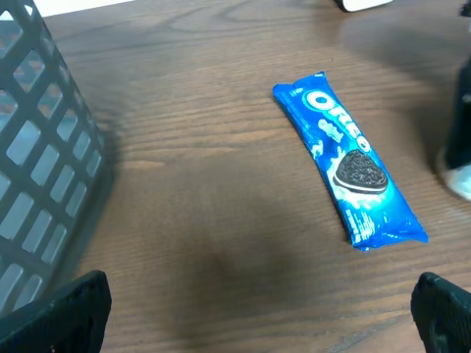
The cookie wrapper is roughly 4.9 centimeters across.
